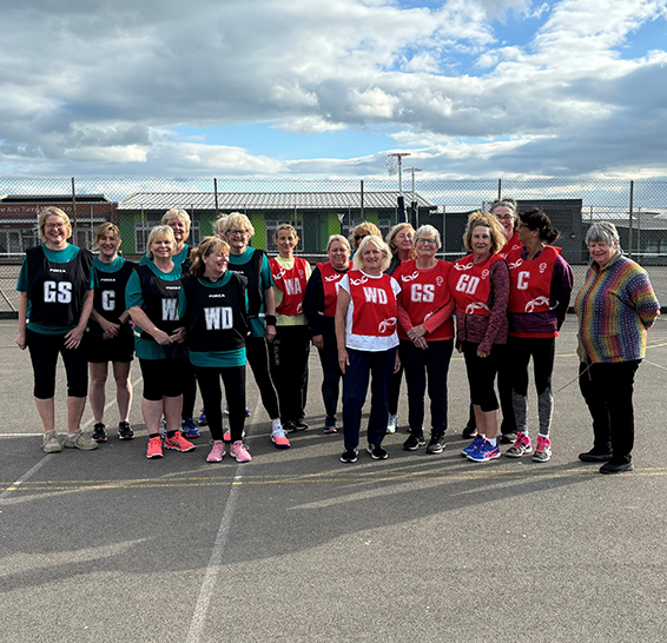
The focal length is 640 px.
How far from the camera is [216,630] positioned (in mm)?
2849

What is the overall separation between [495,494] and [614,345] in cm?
142

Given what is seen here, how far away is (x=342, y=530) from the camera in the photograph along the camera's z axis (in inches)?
153

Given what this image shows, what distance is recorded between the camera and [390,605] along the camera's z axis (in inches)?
120

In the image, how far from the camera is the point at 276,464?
5073 millimetres

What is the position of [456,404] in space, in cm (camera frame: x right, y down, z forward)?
(133, 90, 703)

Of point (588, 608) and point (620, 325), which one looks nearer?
point (588, 608)

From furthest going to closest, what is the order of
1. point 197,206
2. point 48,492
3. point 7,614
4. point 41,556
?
point 197,206, point 48,492, point 41,556, point 7,614

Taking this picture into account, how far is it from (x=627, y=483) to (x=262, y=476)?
2.61 meters

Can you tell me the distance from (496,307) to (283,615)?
113 inches

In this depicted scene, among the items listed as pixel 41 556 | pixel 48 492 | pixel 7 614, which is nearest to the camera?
pixel 7 614

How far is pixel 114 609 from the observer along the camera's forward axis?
118 inches

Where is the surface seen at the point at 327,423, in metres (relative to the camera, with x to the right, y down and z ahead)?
(-0.06, 0.95, 6.06)

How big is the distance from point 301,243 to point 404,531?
845 inches

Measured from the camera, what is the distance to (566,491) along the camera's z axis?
447 cm

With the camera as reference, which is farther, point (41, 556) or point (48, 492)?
point (48, 492)

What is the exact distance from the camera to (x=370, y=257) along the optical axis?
5034 millimetres

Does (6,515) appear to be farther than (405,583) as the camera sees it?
Yes

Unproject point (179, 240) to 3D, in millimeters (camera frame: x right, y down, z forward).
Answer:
(-1430, -752, 5924)

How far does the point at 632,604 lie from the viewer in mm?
3063

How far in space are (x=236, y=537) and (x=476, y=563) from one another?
4.46 feet

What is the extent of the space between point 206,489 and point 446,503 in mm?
1650

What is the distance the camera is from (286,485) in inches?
181
